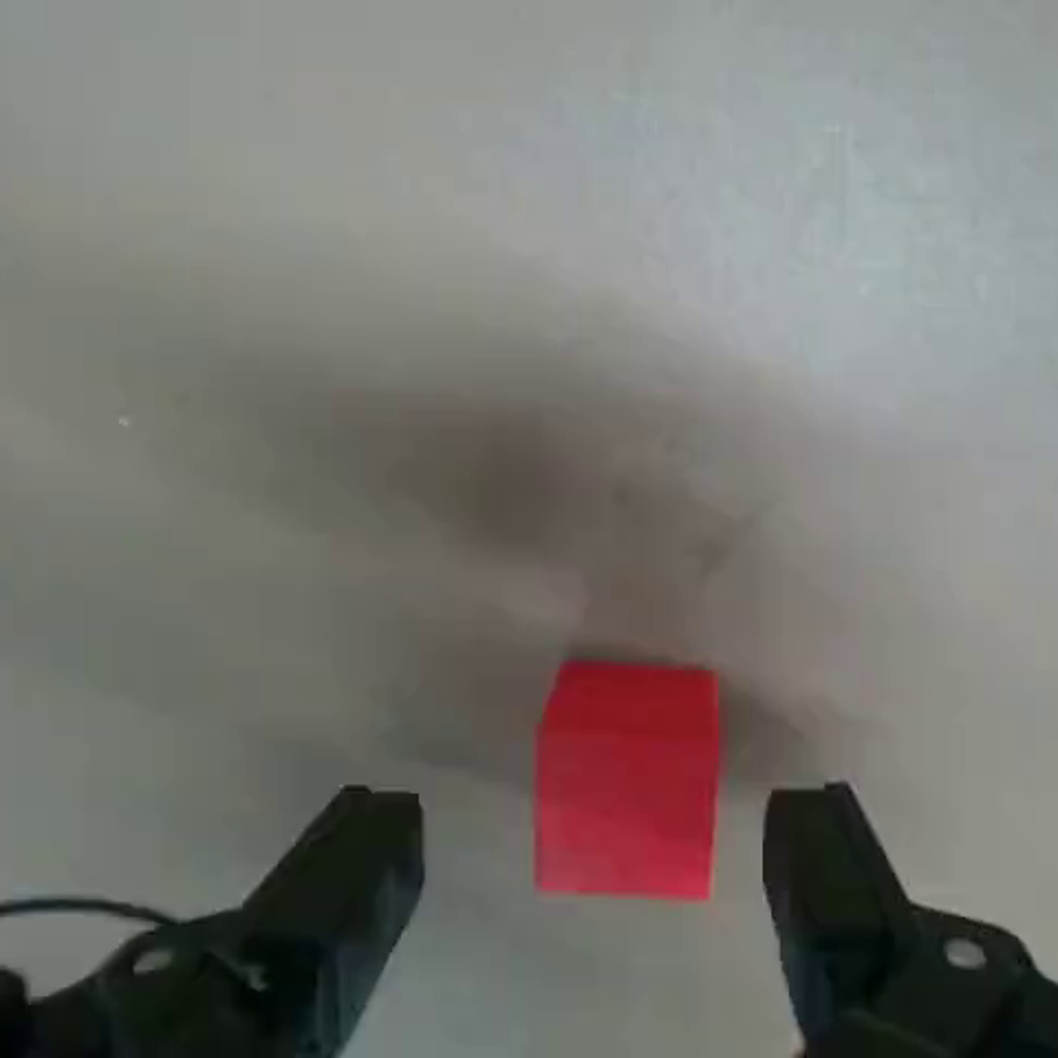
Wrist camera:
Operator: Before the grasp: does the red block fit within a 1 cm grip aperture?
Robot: No.
